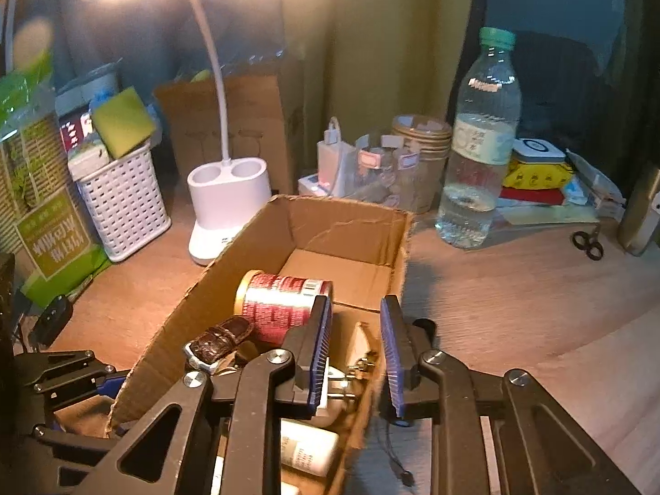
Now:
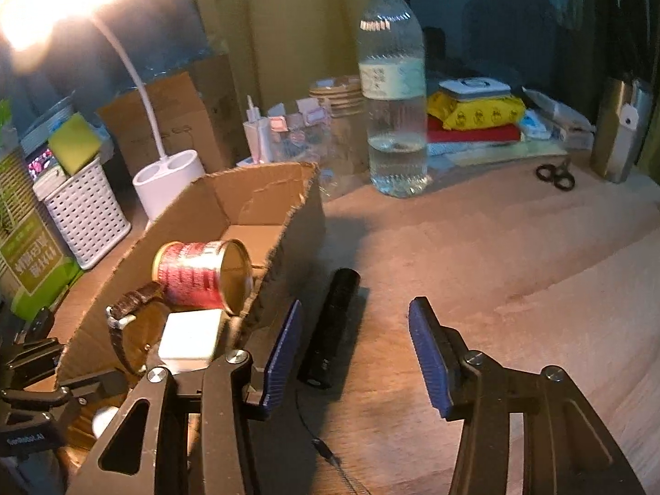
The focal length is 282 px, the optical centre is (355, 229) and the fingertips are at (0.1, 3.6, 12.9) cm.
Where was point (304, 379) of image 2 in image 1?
[393, 420]
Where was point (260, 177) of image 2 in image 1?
[345, 212]
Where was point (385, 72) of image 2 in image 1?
[484, 136]
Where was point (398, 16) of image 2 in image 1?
[504, 80]
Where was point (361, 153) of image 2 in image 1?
[427, 197]
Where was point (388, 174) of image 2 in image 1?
[451, 224]
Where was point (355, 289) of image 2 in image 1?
[433, 338]
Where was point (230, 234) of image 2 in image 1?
[298, 260]
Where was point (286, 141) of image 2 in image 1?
[373, 178]
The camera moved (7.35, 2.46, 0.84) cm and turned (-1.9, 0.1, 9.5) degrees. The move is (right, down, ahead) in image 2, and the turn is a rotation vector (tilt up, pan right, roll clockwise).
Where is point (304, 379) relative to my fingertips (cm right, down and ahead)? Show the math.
In image 1: (393, 420)
Lens distortion: too large to triangulate
Depth: about 14.6 cm
Right of the camera: about -3.0 cm
Down from the camera: about 8.8 cm
From the fingertips = (right, down, depth) - fingertips = (-3.0, 8.8, 14.6) - (0.1, 3.6, 12.9) = (-3.1, 5.2, 1.7) cm
Between the fingers? no
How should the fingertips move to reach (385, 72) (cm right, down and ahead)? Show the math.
In image 1: (484, 136)
Lens distortion: too large to triangulate
Depth: about 21.1 cm
Right of the camera: about 2.5 cm
Down from the camera: about -13.3 cm
From the fingertips = (right, down, depth) - fingertips = (2.5, -13.3, 21.1) - (0.1, 3.6, 12.9) = (2.4, -16.9, 8.2) cm
Between the fingers? no
